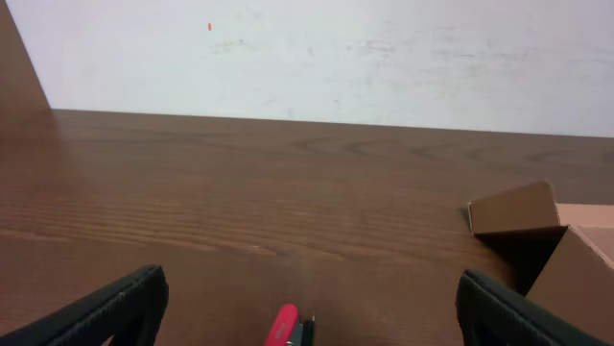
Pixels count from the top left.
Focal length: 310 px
Operator: quick check: the box at [521, 212] left or right of the tool tip
Reply in plain English.
Robot: It's right for the box at [521, 212].
Operator: What's the distance to the box at [521, 212] from the camera position, in m? Reply in plain English.
Robot: It's 0.282 m away.
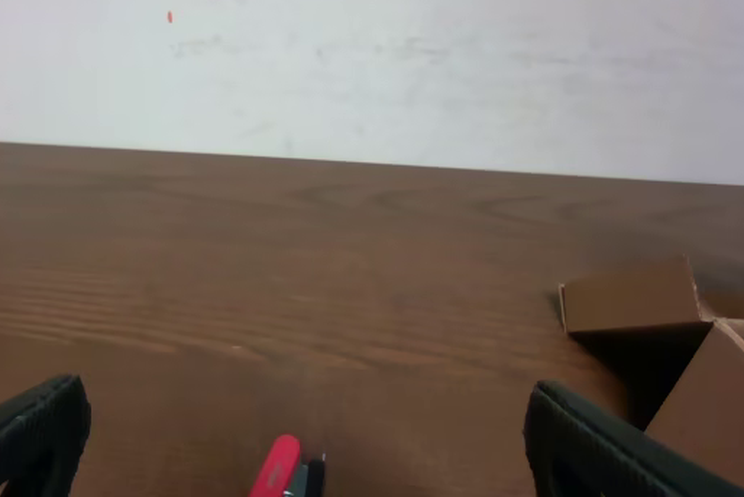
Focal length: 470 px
Operator: quick check: the box at [691, 402] left or right of the tool tip
Reply in plain English.
Robot: It's right for the box at [691, 402].
Operator: What's the distance to the box at [691, 402] from the camera position, in m? Reply in plain English.
Robot: It's 0.223 m away.
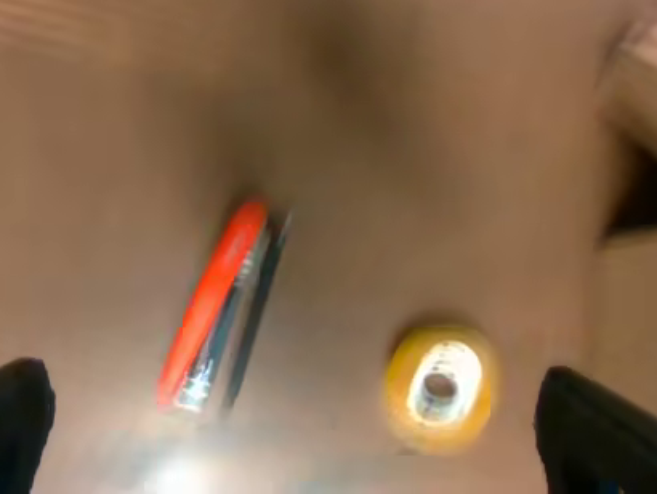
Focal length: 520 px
Operator: quick check: the tape roll at [443, 372] left or right of the tool tip
Reply in plain English.
Robot: It's right for the tape roll at [443, 372].
Operator: What's the distance to the tape roll at [443, 372] from the camera position, in m? Reply in plain English.
Robot: It's 0.287 m away.
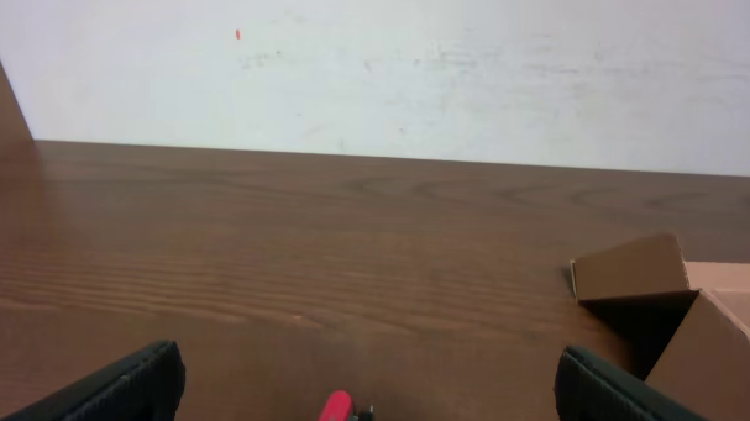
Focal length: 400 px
Operator: quick check: the box at [704, 370] left or right of the tool tip
Reply in plain English.
Robot: It's right for the box at [704, 370].
Operator: What's the distance to the box at [704, 370] from the camera position, in m? Reply in plain English.
Robot: It's 0.210 m away.
